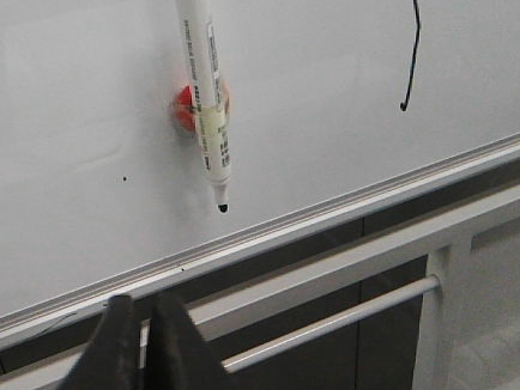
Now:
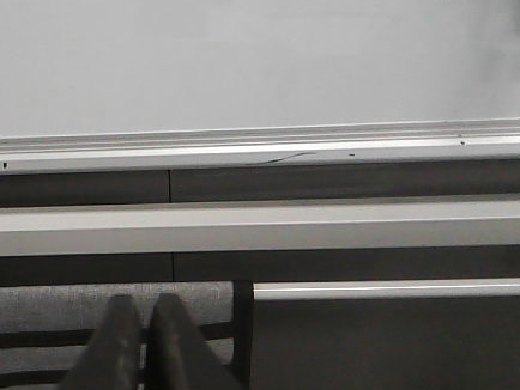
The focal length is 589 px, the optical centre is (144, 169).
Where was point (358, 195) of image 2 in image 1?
hidden
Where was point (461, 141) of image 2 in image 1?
[181, 268]
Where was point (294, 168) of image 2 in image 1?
[64, 328]
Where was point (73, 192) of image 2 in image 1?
out of view
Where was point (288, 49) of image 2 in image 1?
[27, 245]
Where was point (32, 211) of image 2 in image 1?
out of view
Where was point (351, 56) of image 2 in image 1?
[78, 235]
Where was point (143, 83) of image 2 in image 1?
out of view
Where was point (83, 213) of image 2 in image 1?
out of view
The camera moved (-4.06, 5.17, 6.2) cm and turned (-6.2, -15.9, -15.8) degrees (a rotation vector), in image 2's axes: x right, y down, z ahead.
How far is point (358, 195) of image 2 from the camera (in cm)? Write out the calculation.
Same point in image 1: hidden, so can't triangulate
Estimated depth ≈ 30.2 cm
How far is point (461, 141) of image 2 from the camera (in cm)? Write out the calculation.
Same point in image 1: (181, 268)
Lens distortion: small
Corrected for the turn = (181, 268) rotated by (6.2, 15.9, 15.8) degrees = (327, 237)
Parallax in x = 327 - 461 = -134 px
Pixels from centre = 327 - 144 = 183 px
Depth = (focal length · move right - pixels from centre · move ahead) / parallax = (589 · (-4.06) - 183 · 6.2) / (-134) = (-2391.34 - 1134.6) / (-134) = -3525.94 / (-134) = 26.3 cm
